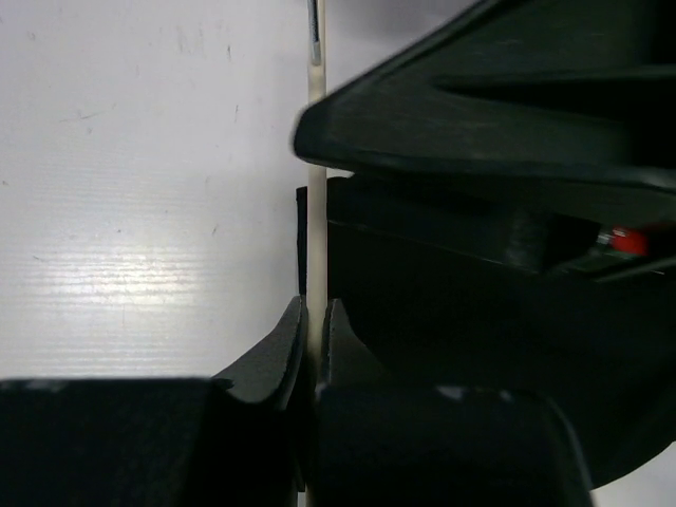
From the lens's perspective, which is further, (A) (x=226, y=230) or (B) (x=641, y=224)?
(A) (x=226, y=230)

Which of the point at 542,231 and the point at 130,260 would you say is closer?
the point at 542,231

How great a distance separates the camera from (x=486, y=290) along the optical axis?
0.368m

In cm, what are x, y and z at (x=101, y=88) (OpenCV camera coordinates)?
(-17.9, -12.8, 31.2)

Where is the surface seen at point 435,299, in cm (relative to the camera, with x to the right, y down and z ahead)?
(8.5, 3.7, 35.2)

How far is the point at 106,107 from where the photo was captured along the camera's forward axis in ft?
1.016

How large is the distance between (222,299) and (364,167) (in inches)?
9.43

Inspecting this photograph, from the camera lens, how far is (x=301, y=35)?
0.381 m

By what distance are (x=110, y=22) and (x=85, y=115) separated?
84 millimetres

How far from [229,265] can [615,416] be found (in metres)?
0.377

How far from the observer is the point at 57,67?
304 millimetres

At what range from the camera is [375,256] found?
346 mm

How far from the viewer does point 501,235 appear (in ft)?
0.472

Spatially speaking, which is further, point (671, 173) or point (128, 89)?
point (128, 89)

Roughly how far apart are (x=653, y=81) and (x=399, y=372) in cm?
28.6

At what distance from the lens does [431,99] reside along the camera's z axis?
0.298ft

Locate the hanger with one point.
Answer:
(314,127)

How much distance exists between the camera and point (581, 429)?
0.373 meters
